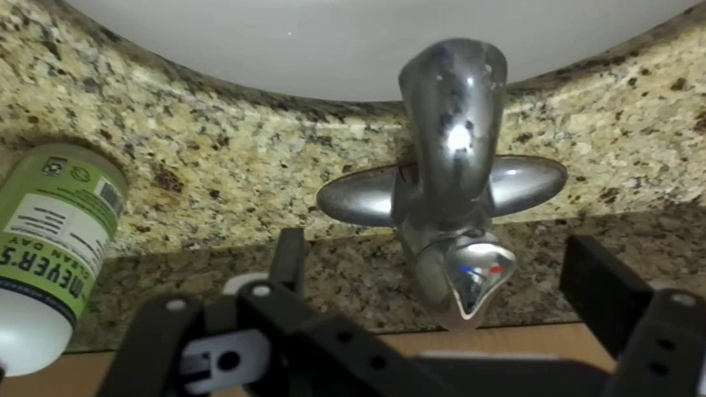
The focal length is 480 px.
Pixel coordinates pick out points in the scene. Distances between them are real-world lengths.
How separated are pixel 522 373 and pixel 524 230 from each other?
0.813ft

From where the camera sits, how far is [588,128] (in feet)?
0.903

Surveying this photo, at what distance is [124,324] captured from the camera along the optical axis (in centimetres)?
33.4

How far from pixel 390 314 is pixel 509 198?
103 millimetres

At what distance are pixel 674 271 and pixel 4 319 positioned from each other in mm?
360

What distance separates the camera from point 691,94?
25.8cm

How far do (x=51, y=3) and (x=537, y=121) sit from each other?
0.857ft

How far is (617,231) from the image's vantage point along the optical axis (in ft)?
1.036

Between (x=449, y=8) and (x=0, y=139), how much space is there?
0.274m

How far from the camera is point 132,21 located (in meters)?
0.250

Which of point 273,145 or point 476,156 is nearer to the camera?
point 476,156

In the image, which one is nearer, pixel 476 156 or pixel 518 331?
pixel 476 156

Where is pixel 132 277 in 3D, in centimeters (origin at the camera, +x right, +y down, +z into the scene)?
(-16.5, 5.9, 35.9)

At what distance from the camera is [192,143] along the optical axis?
28.8cm

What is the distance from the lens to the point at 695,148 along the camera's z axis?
0.938 feet

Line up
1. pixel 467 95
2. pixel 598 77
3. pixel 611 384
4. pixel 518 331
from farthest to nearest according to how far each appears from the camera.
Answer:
pixel 518 331 → pixel 598 77 → pixel 467 95 → pixel 611 384

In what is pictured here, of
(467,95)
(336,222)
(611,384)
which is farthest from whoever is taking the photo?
(336,222)

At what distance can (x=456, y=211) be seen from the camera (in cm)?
22.6

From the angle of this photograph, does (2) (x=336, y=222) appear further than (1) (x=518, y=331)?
Yes

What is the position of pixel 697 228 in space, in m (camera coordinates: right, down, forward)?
(0.221, 0.019, 0.310)

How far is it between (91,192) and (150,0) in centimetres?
11.2

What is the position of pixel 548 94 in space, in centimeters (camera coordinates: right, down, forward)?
(10.6, -5.7, 26.1)

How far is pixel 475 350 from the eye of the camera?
0.275m
